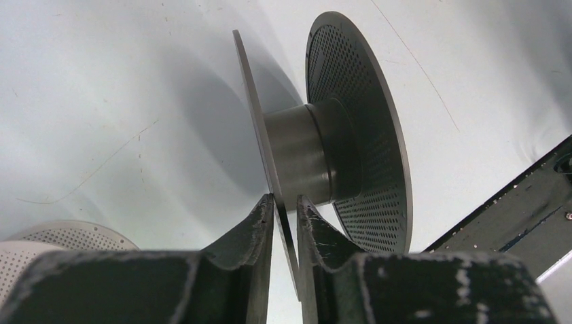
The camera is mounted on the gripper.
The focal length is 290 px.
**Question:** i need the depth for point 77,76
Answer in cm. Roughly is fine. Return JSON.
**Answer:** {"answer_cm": 30}

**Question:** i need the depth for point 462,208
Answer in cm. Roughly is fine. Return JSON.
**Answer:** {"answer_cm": 36}

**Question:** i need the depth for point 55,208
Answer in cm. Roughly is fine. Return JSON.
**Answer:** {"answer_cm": 31}

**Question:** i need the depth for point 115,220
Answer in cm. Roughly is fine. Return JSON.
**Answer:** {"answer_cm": 32}

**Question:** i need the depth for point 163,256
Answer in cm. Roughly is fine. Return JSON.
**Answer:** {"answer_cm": 3}

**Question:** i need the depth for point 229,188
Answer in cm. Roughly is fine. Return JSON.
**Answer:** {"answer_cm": 33}

